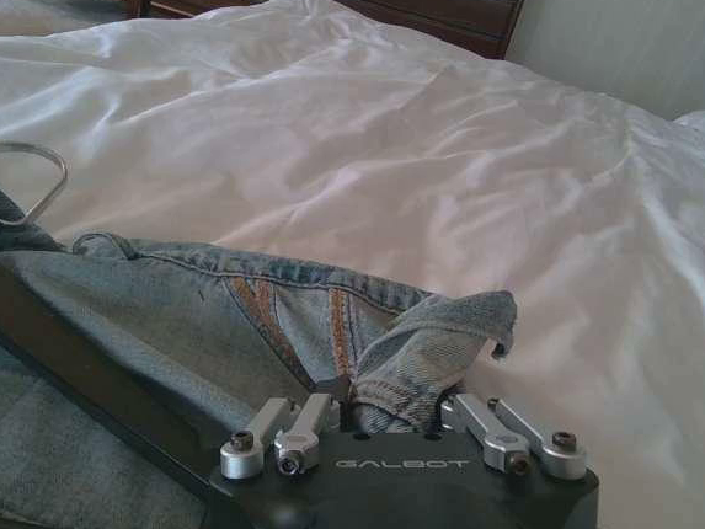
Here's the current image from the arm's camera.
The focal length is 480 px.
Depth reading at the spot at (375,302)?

Roughly 0.263m from the viewpoint.

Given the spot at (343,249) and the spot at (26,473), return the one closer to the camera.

The spot at (26,473) is nearer the lens.

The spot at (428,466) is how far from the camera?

That's 0.117m.

